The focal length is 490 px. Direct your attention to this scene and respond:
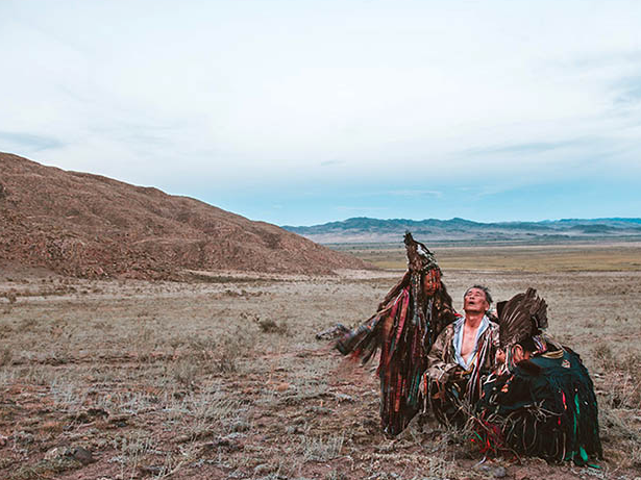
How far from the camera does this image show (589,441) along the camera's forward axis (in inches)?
147

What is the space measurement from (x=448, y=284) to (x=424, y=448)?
27376 mm

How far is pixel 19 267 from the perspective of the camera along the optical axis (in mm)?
28461

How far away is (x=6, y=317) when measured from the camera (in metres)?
14.8

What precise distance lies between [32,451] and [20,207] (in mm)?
40582

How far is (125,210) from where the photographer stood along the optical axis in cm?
4641

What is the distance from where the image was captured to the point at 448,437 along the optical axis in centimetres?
411

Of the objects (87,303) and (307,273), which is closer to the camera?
(87,303)

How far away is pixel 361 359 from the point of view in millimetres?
4487

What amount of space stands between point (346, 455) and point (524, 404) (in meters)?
1.48

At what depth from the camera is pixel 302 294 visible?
84.8 feet

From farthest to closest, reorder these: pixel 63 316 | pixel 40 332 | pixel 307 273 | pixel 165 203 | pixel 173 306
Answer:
pixel 165 203
pixel 307 273
pixel 173 306
pixel 63 316
pixel 40 332

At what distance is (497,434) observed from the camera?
12.3ft

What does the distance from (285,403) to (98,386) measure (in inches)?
107

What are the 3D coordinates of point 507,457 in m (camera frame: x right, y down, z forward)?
(1.44, 1.68, 3.73)

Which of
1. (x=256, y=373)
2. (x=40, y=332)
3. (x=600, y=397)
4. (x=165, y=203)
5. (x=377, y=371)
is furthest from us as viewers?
(x=165, y=203)

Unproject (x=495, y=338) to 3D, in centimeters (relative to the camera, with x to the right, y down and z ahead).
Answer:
(146, 83, 405)

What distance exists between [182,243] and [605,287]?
32.0 metres

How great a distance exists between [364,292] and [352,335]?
77.2 ft

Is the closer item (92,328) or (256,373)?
(256,373)

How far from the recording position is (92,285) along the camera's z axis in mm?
26004

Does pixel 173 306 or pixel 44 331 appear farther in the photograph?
pixel 173 306

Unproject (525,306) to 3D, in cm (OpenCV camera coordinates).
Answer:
(172, 56, 404)
